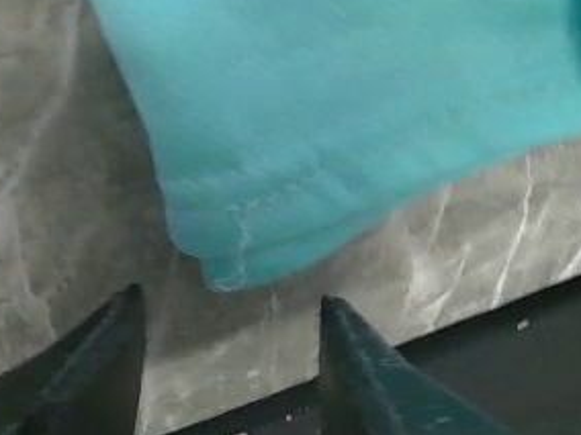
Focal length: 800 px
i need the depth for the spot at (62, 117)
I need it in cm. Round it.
Approximately 13 cm.
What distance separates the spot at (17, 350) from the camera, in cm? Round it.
Close to 15 cm.
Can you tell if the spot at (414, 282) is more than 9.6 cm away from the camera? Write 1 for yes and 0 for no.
1
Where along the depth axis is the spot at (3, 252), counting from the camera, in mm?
It's roughly 141 mm from the lens.
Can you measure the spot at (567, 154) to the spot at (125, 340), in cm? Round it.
That's roughly 11 cm.
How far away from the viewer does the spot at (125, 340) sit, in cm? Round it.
It's about 13 cm away.
